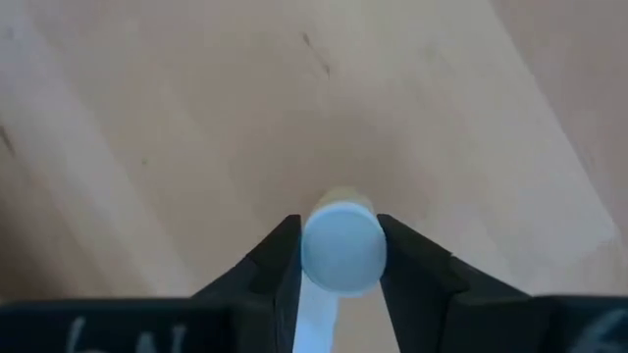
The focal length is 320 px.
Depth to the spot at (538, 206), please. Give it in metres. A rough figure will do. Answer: Roughly 0.14 metres from the viewpoint.
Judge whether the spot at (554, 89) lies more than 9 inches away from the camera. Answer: no
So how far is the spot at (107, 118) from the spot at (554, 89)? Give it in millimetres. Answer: I get 213 millimetres.
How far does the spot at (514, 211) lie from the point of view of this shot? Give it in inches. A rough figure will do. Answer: The spot at (514, 211) sits about 6 inches away.
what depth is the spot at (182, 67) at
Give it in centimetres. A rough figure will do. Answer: It's 16 centimetres away.
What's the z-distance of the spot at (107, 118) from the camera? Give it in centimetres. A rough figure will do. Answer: That's 16 centimetres.
